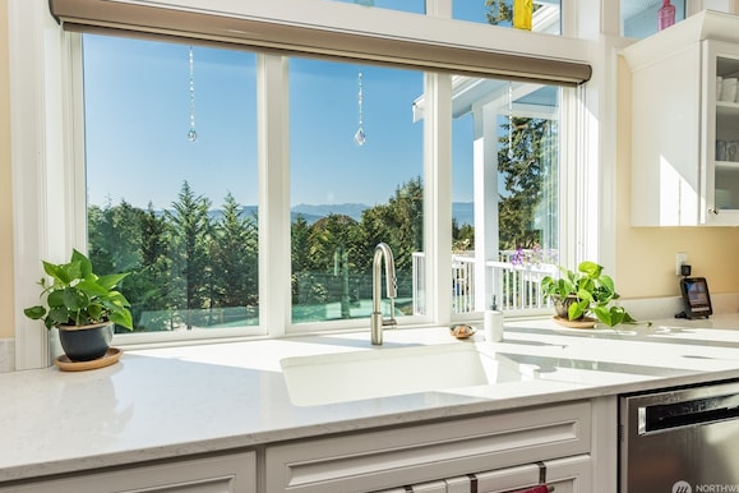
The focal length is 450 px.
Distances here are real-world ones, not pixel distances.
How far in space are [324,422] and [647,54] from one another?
2.12 meters

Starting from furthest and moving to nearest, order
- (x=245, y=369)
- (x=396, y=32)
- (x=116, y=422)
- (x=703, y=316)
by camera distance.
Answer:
(x=703, y=316)
(x=396, y=32)
(x=245, y=369)
(x=116, y=422)

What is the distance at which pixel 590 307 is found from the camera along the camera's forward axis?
2007mm

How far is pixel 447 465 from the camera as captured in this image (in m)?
1.18

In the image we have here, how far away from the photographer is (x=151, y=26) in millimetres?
1523

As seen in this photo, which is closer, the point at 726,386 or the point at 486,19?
the point at 726,386

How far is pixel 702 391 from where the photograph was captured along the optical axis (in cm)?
141

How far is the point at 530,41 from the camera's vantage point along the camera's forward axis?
205 cm

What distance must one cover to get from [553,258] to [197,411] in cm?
182

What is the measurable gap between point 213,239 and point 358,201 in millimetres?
619

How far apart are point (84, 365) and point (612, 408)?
5.22 ft

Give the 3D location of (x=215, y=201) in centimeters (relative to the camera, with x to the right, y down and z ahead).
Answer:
(-61, -18, 178)

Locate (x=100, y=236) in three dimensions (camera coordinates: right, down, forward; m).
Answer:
(-1.00, -0.04, 1.66)

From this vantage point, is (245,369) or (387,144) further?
(387,144)

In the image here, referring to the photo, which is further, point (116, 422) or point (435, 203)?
point (435, 203)

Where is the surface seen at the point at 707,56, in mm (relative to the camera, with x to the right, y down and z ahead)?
(1365, -766, 1851)

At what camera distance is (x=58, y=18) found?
4.82ft

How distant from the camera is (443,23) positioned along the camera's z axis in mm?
1916

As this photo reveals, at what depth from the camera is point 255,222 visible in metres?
1.83

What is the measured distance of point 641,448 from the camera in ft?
4.44

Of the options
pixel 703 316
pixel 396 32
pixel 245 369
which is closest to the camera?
pixel 245 369

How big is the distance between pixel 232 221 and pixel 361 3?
1026 millimetres

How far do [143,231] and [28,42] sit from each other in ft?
2.27
